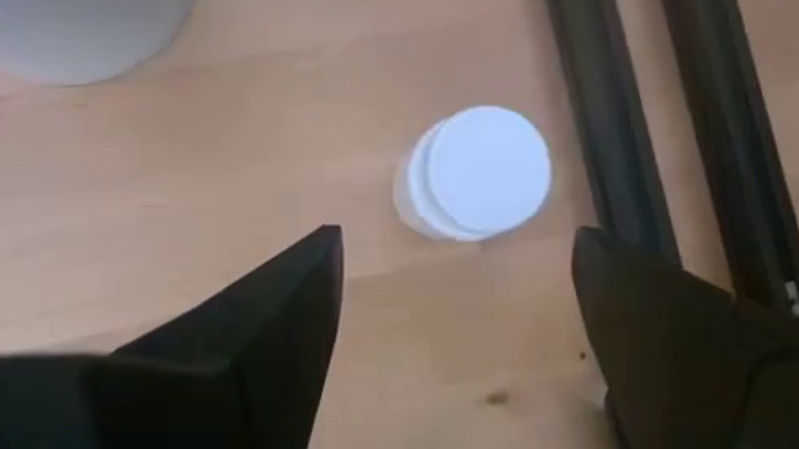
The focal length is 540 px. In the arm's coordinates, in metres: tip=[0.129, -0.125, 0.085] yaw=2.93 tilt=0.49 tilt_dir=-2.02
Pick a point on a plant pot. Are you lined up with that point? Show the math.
Plant pot: at (66, 15)
Spot straight below the gripper: (397, 252)
Offset right in the image ≈ -0.103 m
Offset up in the image ≈ 0.070 m
Image right, in the arm's axes = (cos(yaw), sin(yaw)) = (cos(2.93), sin(2.93)) = (-0.978, 0.210)
Image up, in the arm's axes = (-sin(yaw), cos(yaw)) = (-0.210, -0.978)
Move = offset right × image right + offset up × image up = -0.103 × (-0.978, 0.210) + 0.070 × (-0.210, -0.978) = (0.086, -0.090) m
New position = tip + move = (0.129, -0.125) + (0.086, -0.090) = (0.215, -0.215) m
Distance to move = √(0.086² + (-0.090)²) = 0.124 m
Lined up (within 0.02 m)? 0.124 ≥ 0.02, so no
